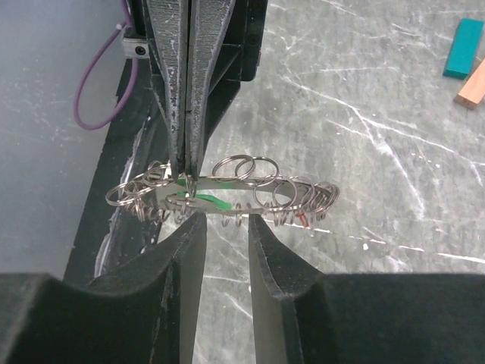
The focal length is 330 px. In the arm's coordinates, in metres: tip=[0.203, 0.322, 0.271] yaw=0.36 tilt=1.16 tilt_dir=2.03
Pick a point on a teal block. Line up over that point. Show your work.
Teal block: at (467, 37)
Where the gripper would land: (278, 254)
Gap right in the image: about 0.241 m
Gap up in the image: about 0.258 m
Image right, in the arm's axes = (cos(yaw), sin(yaw)) = (cos(0.36), sin(0.36)) = (0.936, 0.352)
Image up, in the arm's axes = (-sin(yaw), cos(yaw)) = (-0.352, 0.936)
Move = gap right * image right + gap up * image up = 0.241 * (0.936, 0.352) + 0.258 * (-0.352, 0.936) = (0.135, 0.326) m
New position = tip + move = (0.203, 0.322) + (0.135, 0.326) = (0.338, 0.648) m
Distance to move = sqrt(0.135^2 + 0.326^2) = 0.353 m
Lined up before moving (within 0.02 m)? 0.353 >= 0.02, so no
